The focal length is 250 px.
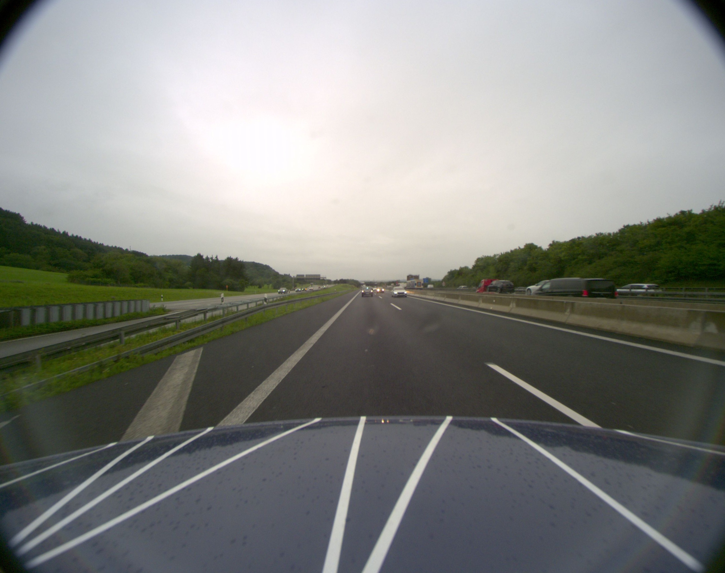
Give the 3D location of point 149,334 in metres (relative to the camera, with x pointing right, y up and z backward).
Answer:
(-6.72, -1.40, -7.98)

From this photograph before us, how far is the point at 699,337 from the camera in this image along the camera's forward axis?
555cm

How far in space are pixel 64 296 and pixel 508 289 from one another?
48185 mm

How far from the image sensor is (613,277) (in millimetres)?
44839

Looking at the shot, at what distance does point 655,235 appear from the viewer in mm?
43777

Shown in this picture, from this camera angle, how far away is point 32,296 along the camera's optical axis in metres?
24.9

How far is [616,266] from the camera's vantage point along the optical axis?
45.8 meters

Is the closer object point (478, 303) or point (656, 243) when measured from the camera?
point (478, 303)

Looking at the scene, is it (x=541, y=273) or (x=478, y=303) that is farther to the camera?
(x=541, y=273)

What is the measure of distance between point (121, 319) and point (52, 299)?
22820 mm

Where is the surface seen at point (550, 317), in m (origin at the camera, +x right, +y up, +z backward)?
(7.27, -1.08, -9.93)

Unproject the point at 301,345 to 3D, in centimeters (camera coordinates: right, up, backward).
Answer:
(-187, -167, -762)

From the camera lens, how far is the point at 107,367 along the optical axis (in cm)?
511

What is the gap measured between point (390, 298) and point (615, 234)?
173 ft

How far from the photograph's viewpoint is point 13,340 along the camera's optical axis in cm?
875

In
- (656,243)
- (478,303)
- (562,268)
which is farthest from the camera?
(562,268)

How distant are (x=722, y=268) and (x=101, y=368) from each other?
176 feet

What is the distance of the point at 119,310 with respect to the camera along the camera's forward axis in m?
13.7

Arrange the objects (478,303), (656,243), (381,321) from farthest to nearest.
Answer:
(656,243), (478,303), (381,321)

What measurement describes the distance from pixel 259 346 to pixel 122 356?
2.99 metres

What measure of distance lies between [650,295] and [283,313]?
18843 millimetres

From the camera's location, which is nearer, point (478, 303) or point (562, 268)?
point (478, 303)

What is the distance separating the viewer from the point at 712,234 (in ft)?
116
